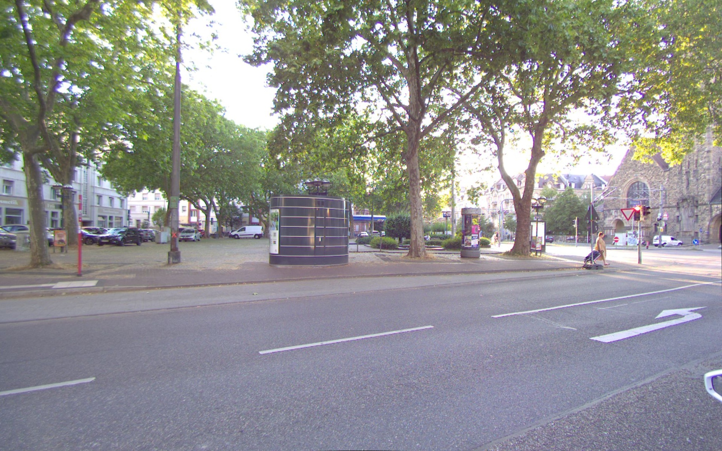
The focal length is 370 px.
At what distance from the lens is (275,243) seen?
47.7 feet

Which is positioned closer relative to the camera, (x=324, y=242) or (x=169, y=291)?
(x=169, y=291)

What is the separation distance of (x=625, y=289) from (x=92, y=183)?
70.8 metres

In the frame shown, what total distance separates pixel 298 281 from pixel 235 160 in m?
41.0

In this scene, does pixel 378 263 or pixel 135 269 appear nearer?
pixel 135 269

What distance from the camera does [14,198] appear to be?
43.9 m

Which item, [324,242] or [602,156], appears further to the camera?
[602,156]

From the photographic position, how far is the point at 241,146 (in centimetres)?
3962

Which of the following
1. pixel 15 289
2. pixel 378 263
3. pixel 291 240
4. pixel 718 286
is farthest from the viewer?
pixel 378 263

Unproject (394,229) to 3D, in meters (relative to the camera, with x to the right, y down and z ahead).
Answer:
(3.25, 0.10, 39.24)

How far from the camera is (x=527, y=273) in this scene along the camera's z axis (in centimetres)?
1410

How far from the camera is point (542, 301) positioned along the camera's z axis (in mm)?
8207

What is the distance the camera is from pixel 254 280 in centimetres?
1158

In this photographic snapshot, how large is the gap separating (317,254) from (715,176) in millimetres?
75532

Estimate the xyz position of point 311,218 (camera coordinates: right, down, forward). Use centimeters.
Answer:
(-205, -38, 1458)

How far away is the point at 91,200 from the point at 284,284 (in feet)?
208

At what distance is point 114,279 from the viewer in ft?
35.0

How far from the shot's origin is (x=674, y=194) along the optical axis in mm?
64608

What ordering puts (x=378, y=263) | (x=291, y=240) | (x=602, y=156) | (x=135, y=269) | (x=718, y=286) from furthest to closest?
(x=602, y=156) > (x=378, y=263) > (x=291, y=240) > (x=135, y=269) > (x=718, y=286)

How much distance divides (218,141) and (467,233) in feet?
101

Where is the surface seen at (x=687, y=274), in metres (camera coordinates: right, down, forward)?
(11.63, 1.60, 13.29)

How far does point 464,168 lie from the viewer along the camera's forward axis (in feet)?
104

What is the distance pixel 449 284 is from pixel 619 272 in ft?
25.7
